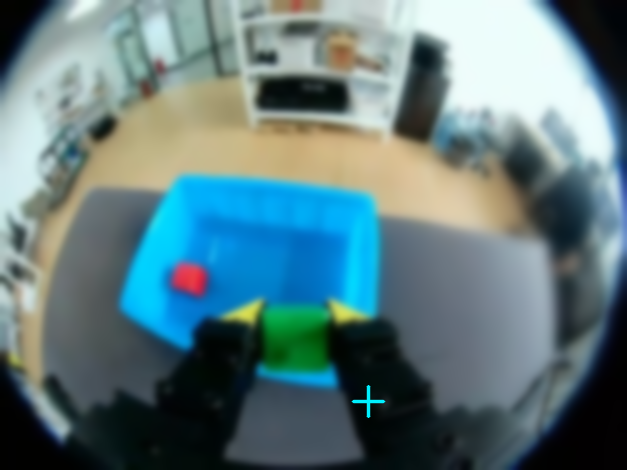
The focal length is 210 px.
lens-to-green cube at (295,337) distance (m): 0.088
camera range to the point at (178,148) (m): 1.518
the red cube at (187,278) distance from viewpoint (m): 0.190
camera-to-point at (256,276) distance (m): 0.226
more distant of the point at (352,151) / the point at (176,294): point at (352,151)
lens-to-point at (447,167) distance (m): 1.381
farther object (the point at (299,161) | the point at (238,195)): point at (299,161)
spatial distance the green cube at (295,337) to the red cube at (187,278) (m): 0.156
